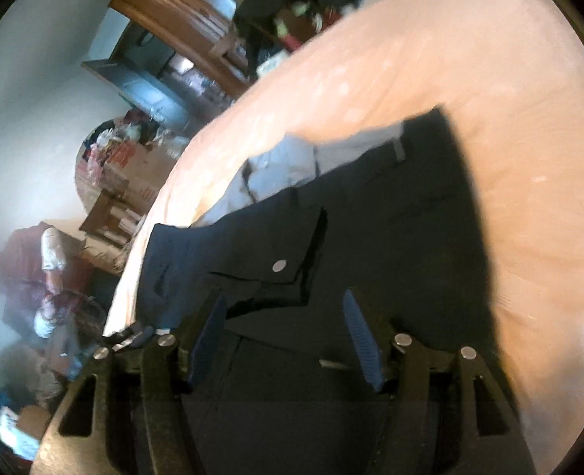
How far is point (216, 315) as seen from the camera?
0.095 m

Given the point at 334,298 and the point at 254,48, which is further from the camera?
the point at 254,48

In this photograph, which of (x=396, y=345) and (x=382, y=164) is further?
(x=382, y=164)

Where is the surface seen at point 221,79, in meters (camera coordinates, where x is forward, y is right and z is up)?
(1.599, -0.574, 1.334)

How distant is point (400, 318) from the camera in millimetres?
142

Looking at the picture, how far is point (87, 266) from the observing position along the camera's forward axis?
0.873 meters

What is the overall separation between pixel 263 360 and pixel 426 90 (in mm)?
365

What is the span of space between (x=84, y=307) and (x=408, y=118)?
1.388 m

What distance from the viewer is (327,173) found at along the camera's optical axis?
0.875 ft

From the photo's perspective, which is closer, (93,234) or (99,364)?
(99,364)

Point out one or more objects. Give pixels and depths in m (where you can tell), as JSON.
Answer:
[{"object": "bed", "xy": [498, 87]}, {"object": "boxes", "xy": [132, 172], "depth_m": 1.486}, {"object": "dark garment", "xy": [383, 230], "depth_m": 0.187}]

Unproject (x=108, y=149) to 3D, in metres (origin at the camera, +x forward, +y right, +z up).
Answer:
(1.375, -1.465, 0.718)

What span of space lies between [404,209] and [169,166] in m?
2.038

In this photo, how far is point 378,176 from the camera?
0.708 feet

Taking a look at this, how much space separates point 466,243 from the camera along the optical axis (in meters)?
0.133

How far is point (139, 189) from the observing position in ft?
5.002

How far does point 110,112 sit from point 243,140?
6.919 ft

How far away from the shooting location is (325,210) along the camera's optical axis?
0.240 m
